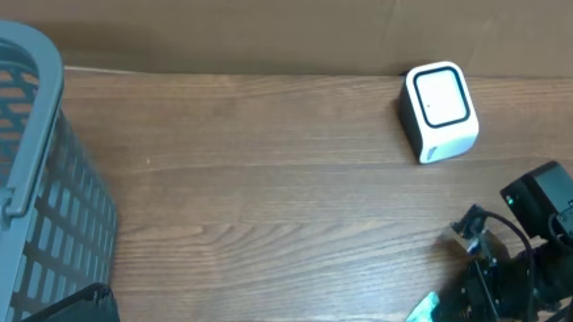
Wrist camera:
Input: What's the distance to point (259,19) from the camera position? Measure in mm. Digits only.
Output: 613
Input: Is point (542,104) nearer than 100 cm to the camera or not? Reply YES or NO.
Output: YES
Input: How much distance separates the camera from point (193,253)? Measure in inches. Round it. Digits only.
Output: 22
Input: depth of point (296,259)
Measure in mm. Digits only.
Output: 563
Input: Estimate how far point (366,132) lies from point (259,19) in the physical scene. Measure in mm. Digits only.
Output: 227
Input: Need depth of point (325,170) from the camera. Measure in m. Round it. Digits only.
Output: 0.62
